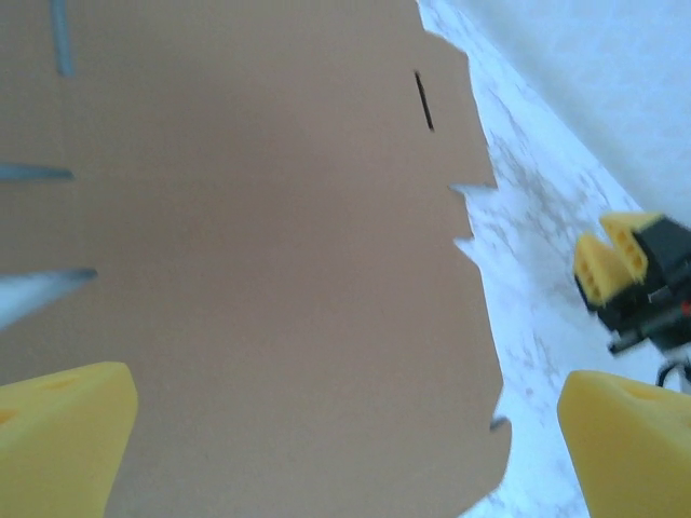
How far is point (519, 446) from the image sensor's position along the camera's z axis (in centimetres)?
38.4

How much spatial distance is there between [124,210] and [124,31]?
0.360ft

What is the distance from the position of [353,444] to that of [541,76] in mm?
536

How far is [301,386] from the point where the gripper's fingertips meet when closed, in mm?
180

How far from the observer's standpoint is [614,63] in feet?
1.74

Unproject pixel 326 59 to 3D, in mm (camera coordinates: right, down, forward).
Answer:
(-14, -159, 339)

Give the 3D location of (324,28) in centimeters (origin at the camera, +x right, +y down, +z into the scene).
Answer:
(-1.6, -18.8, 34.5)

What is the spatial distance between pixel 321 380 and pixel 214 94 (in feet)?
0.65

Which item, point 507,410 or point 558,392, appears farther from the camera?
point 558,392

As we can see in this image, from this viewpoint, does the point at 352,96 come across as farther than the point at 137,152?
Yes

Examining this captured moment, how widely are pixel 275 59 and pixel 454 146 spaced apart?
0.20 metres

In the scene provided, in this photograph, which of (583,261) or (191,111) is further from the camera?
(583,261)

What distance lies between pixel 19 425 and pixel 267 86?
276 millimetres

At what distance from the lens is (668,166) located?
0.66 meters

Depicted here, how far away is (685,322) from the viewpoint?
30.5 centimetres

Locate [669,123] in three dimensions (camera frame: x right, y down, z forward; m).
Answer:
(0.460, -0.189, 0.591)

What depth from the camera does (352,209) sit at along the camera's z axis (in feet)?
1.05

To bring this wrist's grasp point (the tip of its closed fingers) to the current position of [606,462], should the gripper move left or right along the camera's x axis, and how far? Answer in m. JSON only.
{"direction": "right", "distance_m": 0.049}

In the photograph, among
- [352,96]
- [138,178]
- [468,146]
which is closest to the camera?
[138,178]

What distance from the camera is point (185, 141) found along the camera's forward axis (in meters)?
0.25

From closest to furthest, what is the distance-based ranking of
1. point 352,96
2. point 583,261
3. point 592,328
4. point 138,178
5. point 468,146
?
point 138,178 < point 352,96 < point 583,261 < point 468,146 < point 592,328

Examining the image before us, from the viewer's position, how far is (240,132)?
0.28 meters

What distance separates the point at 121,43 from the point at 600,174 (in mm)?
654

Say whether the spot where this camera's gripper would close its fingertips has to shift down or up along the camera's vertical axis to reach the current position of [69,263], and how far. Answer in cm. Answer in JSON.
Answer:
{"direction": "up", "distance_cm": 2.6}

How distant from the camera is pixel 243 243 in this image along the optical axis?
262 millimetres

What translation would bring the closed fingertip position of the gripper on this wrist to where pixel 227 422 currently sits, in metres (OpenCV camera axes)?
(-0.066, 0.062, 0.138)

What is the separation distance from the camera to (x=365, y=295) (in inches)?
12.29
